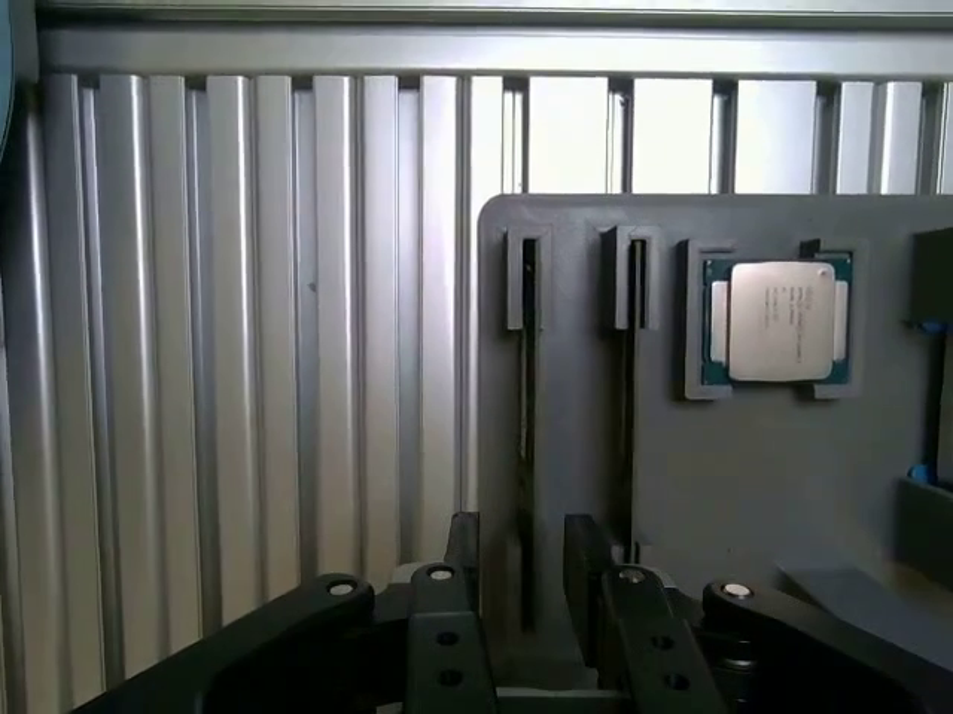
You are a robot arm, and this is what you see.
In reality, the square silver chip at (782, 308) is 3.8 cm wide.
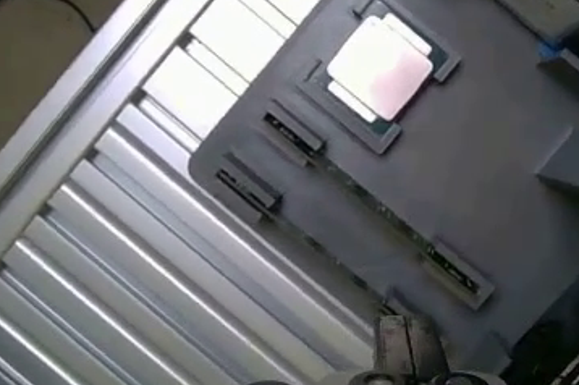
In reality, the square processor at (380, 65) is 4.3 cm wide.
